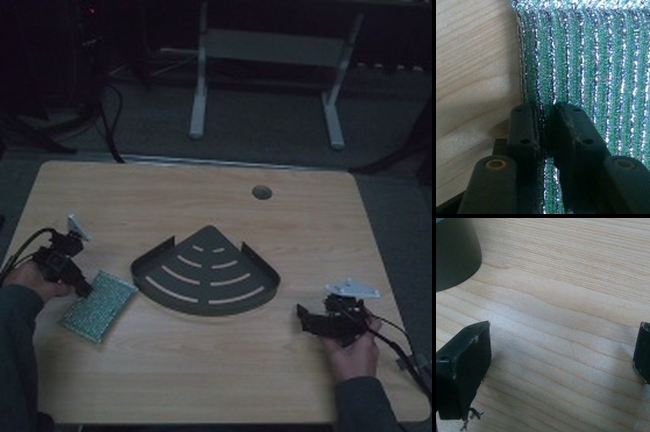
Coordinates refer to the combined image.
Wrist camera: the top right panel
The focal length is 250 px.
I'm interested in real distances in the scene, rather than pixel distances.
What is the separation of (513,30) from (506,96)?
1.07 inches

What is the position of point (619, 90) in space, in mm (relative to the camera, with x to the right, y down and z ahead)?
(30, -7, 104)

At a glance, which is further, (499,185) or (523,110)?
(523,110)

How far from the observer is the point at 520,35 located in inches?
3.75

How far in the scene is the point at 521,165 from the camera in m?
0.07

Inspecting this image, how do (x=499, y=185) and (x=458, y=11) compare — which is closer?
(x=499, y=185)

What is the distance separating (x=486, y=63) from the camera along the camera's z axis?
0.10m

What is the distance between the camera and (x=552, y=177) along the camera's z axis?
99 mm

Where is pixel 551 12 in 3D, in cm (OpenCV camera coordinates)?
(0.3, -3.4, 9.3)

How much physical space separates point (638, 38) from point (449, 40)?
75 millimetres

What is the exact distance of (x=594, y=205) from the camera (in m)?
0.08

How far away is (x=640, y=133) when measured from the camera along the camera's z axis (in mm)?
112

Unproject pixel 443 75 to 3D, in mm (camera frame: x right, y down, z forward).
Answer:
(-40, -13, 100)

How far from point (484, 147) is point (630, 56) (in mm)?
71

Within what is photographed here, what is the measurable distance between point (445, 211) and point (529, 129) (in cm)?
3.4

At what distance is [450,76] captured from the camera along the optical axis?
3.95 inches

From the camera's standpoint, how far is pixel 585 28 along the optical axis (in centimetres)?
9.6

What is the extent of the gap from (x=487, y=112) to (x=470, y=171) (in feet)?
0.09

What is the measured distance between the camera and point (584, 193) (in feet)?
0.26

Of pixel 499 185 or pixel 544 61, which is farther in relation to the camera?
pixel 544 61
